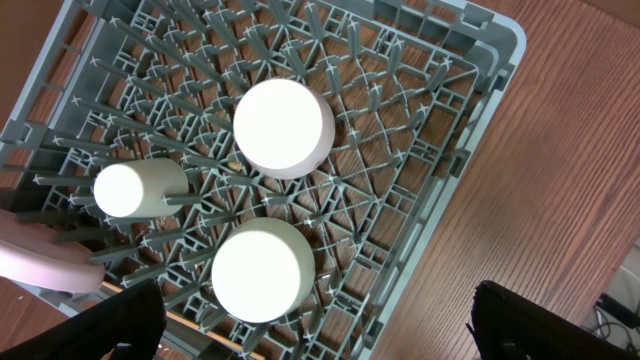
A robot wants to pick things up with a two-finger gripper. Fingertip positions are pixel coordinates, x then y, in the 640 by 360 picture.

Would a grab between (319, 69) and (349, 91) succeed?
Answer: Yes

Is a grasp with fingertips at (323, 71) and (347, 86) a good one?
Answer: Yes

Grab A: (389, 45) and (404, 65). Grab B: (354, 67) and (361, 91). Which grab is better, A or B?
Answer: A

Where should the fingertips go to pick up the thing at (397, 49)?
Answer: [[390, 79], [393, 33]]

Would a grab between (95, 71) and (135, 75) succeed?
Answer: No

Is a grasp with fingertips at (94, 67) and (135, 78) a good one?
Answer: No

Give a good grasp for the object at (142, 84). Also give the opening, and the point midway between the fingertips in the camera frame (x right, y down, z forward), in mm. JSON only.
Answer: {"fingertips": [[111, 85], [127, 61]], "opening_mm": 39, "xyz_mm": [-265, -141, 431]}

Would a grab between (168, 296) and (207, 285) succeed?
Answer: Yes

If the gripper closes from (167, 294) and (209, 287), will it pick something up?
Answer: Yes

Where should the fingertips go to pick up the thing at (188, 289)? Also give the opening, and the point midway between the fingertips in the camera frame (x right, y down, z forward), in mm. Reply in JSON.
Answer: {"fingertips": [[182, 279], [195, 302]], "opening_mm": 34, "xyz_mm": [-169, 148, 426]}

